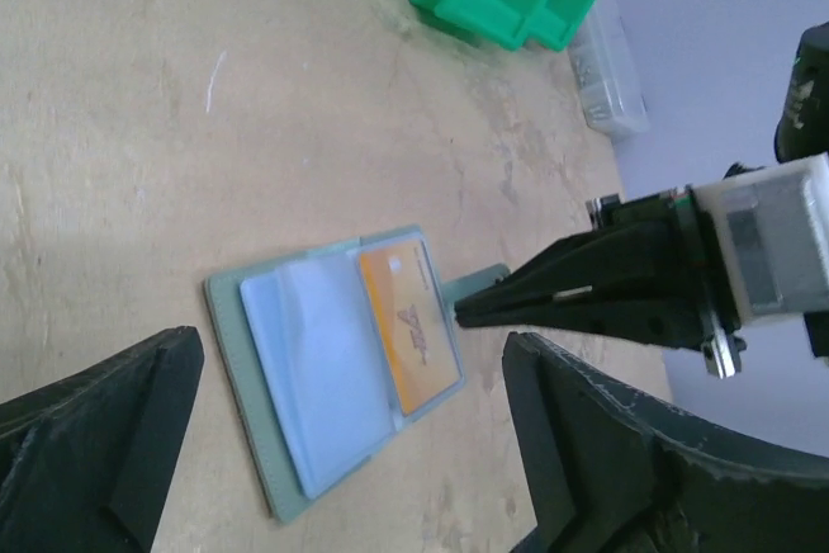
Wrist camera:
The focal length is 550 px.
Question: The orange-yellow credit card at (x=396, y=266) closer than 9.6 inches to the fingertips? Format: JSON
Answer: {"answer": true}

